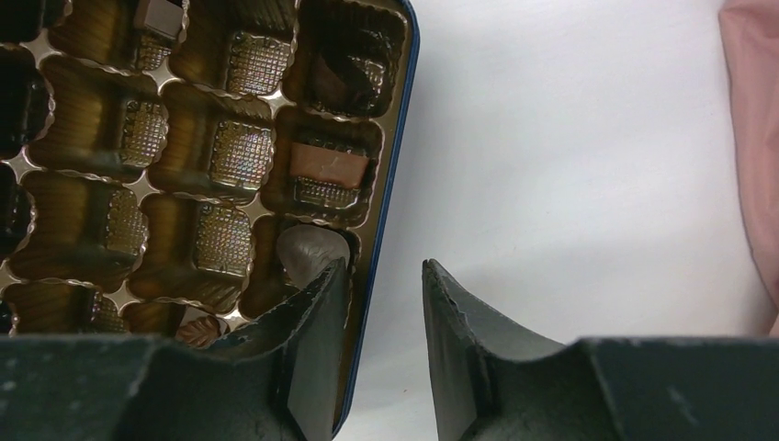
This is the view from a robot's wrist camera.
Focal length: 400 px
The object referred to as the brown chocolate at (320, 164) is roughly 3 cm long.
